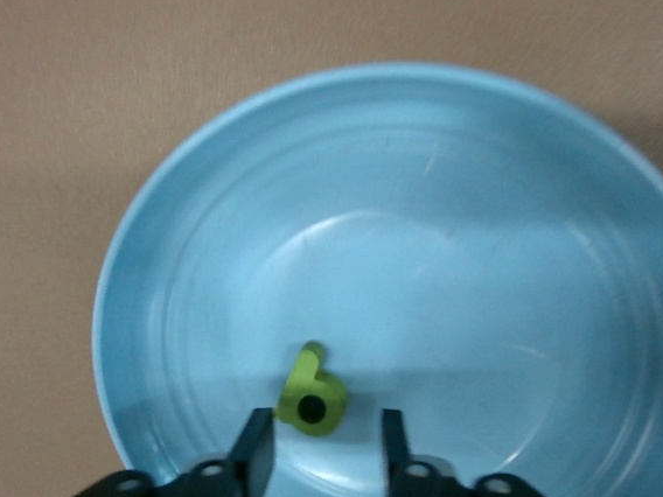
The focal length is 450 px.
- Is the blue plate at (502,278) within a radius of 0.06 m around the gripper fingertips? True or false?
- False
